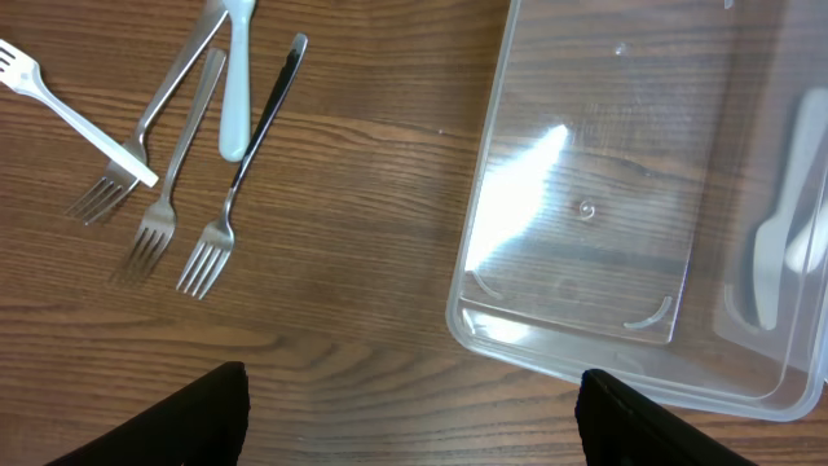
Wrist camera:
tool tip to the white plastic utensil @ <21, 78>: 37.9 centimetres
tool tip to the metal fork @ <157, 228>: 28.0 centimetres
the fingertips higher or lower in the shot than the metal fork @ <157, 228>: lower
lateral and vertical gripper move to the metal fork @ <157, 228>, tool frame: 18.6 centimetres to the left, 5.7 centimetres down
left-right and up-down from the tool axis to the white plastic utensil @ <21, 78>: 28.4 centimetres to the left, 4.1 centimetres up
